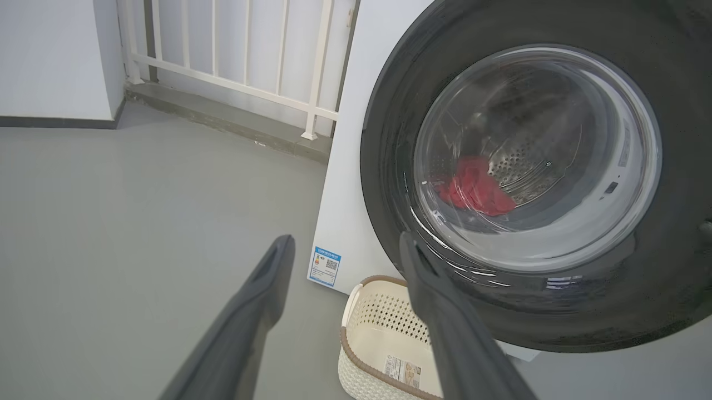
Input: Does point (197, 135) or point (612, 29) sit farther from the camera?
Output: Point (197, 135)
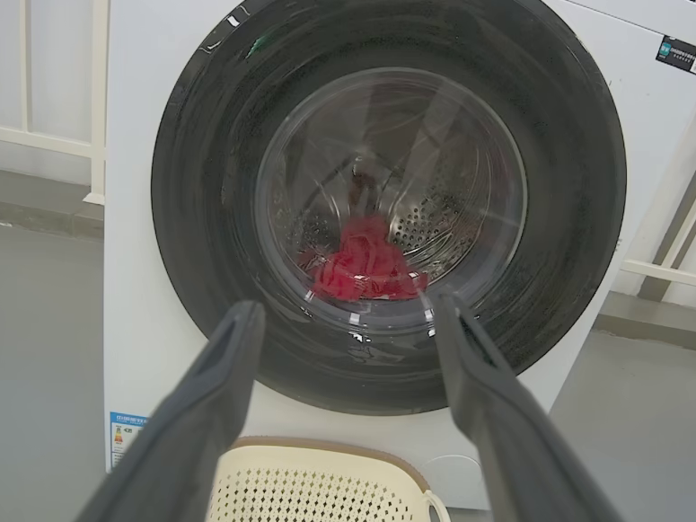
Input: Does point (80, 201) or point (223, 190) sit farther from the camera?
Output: Point (80, 201)
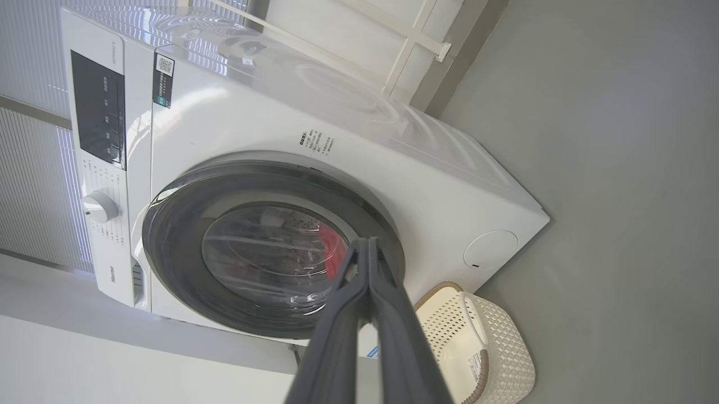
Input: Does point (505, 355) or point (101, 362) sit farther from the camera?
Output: Point (101, 362)
